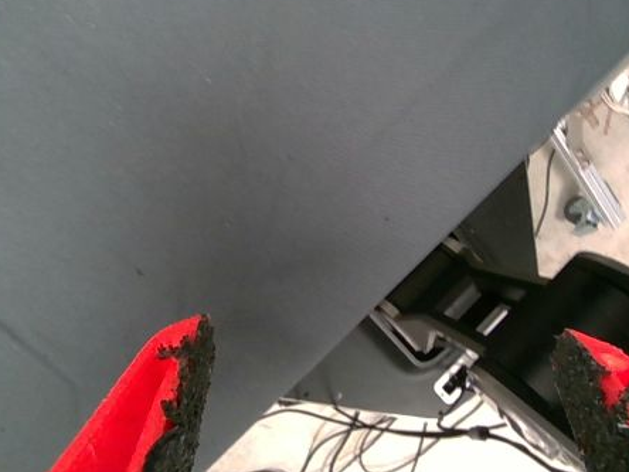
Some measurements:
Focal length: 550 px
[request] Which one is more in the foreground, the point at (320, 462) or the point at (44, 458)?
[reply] point at (44, 458)
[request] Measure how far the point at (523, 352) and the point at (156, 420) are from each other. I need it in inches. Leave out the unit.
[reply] 19.5
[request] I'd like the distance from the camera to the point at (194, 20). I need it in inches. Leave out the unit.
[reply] 7.8
